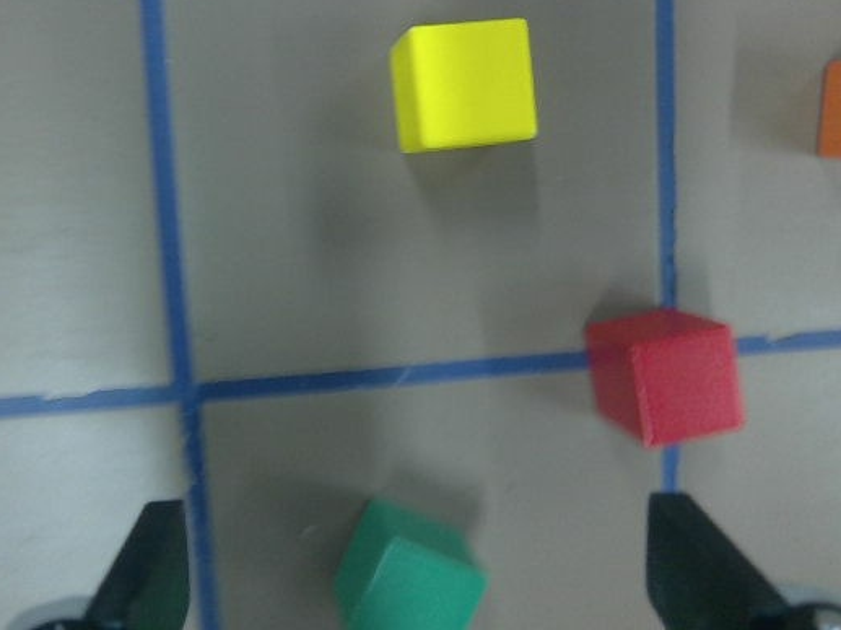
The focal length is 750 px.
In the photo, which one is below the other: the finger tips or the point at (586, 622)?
The point at (586, 622).
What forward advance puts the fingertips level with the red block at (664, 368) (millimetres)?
Approximately 198 mm.
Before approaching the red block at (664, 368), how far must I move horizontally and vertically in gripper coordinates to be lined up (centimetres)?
Right 13.4 cm; down 2.5 cm.
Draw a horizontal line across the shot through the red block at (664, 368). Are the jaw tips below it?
Yes.
